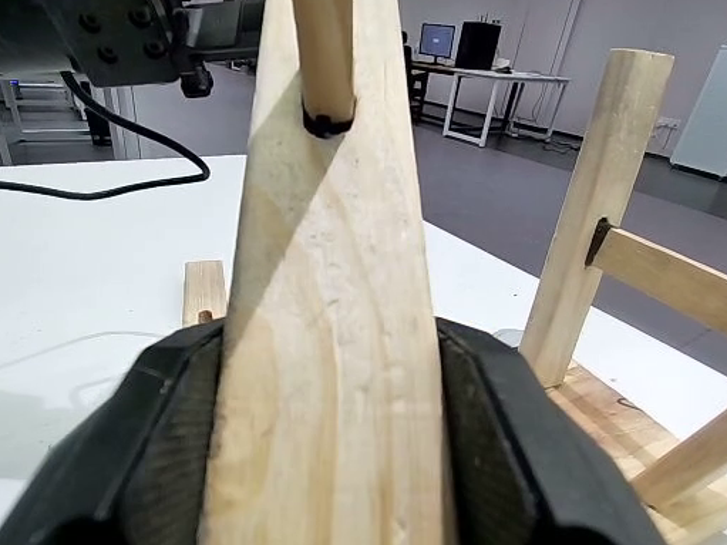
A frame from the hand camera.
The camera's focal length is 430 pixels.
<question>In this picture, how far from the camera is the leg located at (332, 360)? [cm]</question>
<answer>Roughly 7.5 cm.</answer>
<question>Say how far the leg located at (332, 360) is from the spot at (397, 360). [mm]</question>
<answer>Roughly 12 mm.</answer>
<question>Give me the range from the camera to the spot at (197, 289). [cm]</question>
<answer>Roughly 36.2 cm.</answer>
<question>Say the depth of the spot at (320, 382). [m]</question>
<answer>Roughly 0.073 m.</answer>
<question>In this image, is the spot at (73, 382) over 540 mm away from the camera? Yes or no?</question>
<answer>No.</answer>
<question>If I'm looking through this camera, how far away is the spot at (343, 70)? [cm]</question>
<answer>Roughly 8.3 cm.</answer>
